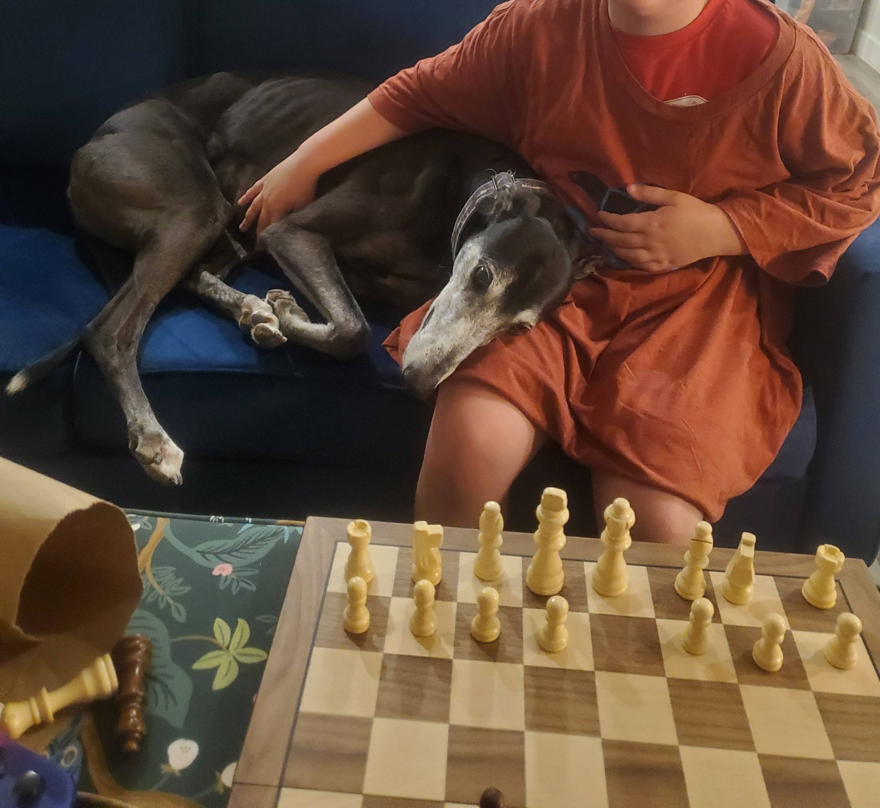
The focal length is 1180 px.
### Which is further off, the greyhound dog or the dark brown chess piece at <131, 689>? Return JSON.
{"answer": "greyhound dog"}

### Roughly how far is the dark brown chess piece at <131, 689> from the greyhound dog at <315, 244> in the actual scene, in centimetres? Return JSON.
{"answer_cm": 64.9}

